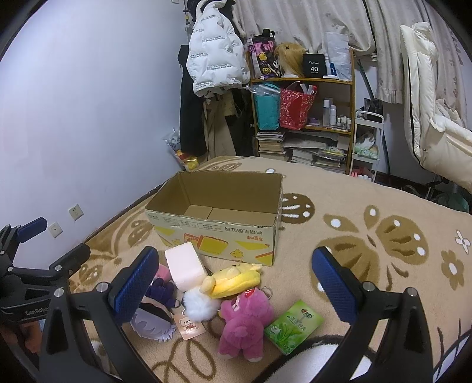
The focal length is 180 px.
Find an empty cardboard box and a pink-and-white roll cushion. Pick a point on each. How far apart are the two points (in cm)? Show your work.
Empty cardboard box: at (218, 236), depth ≈ 29.5 cm
Pink-and-white roll cushion: at (184, 267), depth ≈ 25.6 cm
Gap across the image ≈ 6.5 cm
Depth gap = 29.5 − 25.6 = 3.9 cm
Total distance = √(gap across the image² + depth gap²) = √(6.5² + 3.9²) = 7.6 cm
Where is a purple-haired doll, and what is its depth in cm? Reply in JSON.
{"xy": [153, 318], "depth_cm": 20.7}
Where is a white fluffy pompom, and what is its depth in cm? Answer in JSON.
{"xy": [201, 305], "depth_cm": 23.0}
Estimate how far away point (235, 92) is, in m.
1.23
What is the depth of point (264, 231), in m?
0.26
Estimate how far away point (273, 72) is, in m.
1.00
